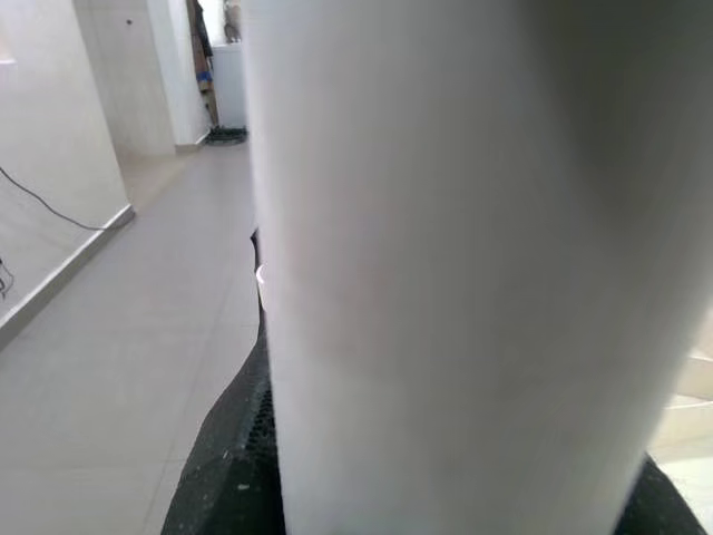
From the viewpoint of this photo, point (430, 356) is 5.7 cm away.
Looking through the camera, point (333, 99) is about 5.0 cm away.
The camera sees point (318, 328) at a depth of 6.1 cm.
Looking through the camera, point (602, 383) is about 6.1 cm away.
